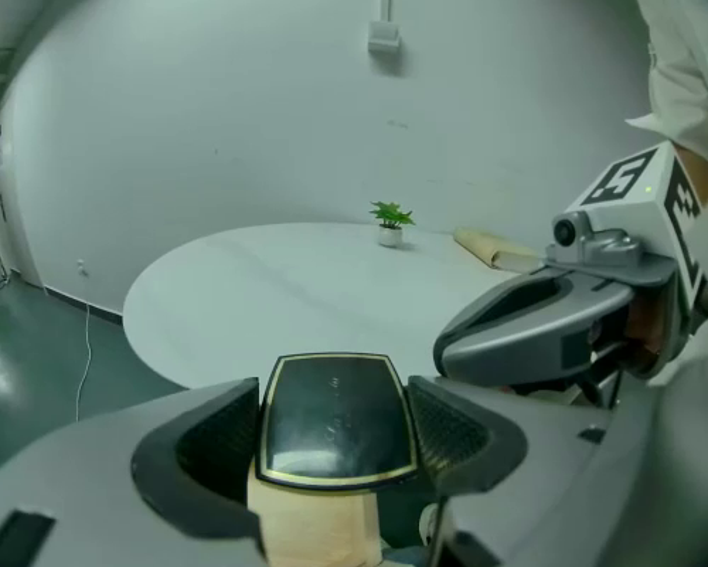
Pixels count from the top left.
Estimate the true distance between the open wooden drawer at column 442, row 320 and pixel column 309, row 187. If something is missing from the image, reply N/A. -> N/A
